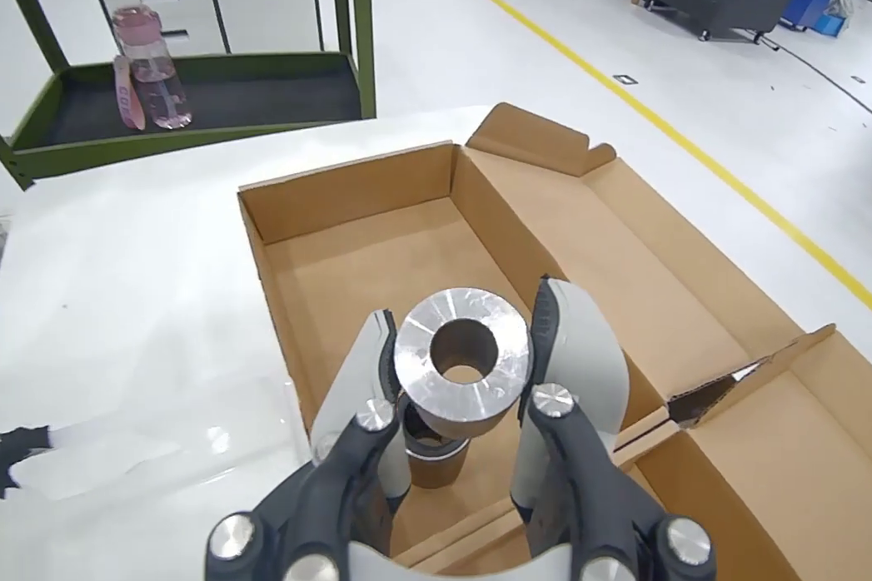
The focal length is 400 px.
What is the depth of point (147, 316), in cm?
33.7
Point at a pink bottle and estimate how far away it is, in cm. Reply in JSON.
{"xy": [137, 27], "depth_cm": 66.7}
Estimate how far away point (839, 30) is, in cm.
393.4
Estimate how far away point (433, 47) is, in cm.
213.1
